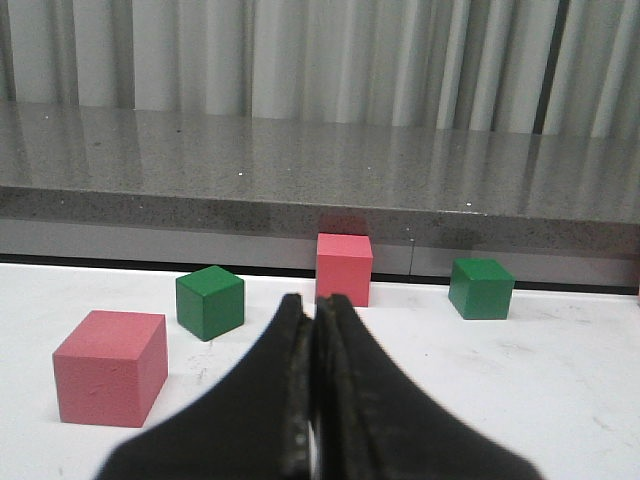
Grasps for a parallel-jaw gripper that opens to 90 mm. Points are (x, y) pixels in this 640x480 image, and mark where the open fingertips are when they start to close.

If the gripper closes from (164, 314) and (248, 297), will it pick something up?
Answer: Yes

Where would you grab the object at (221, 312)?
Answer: [[170, 315], [250, 302]]

